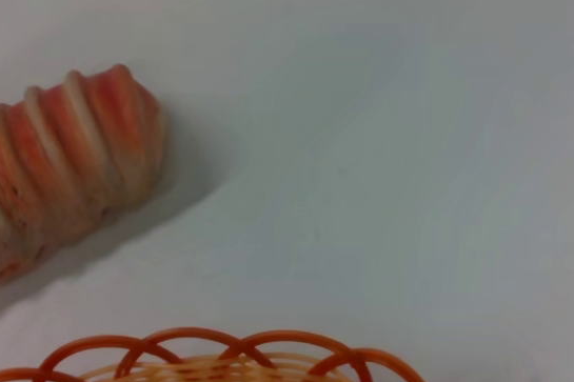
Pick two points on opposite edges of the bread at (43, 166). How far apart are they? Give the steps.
True size ≈ 5.8 cm
Edge pixels: (11, 105), (80, 238)
Apparent size = √((80 - 11)² + (238 - 105)²) = 150 px
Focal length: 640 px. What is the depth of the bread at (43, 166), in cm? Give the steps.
Depth = focal length · true size / apparent size = 640 · 5.8 / 150 = 24.7 cm
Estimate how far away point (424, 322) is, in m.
0.231
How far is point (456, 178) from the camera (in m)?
0.255
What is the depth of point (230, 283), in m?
0.247
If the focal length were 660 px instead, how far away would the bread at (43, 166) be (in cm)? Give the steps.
Depth = focal length · true size / apparent size = 660 · 5.8 / 150 = 25.5 cm
